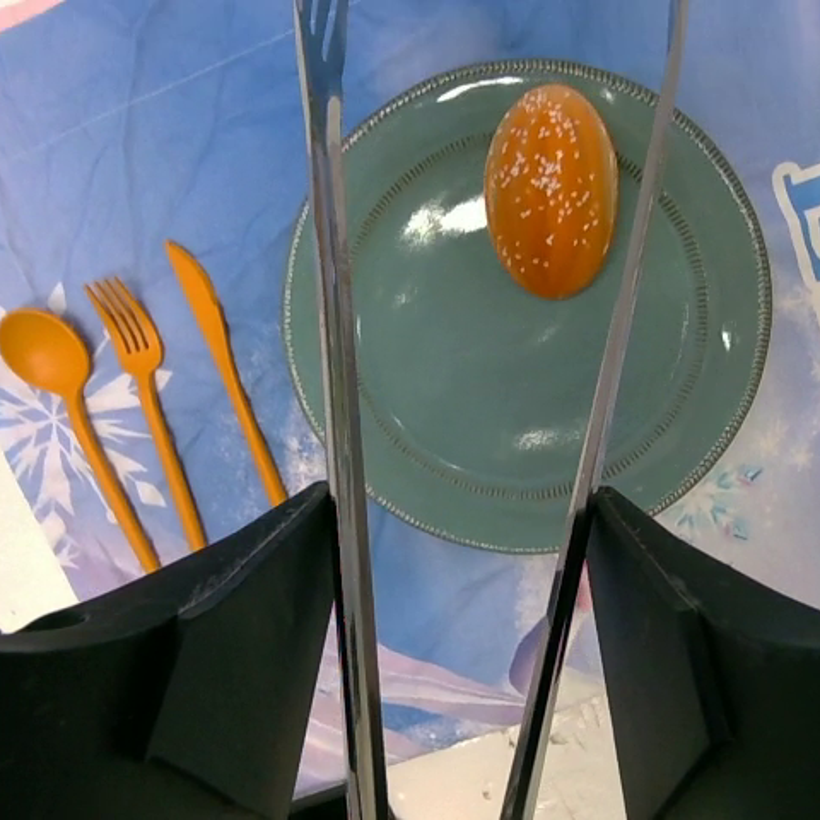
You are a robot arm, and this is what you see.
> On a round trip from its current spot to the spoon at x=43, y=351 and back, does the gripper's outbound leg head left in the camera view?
yes
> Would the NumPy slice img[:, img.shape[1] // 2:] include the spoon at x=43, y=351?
no
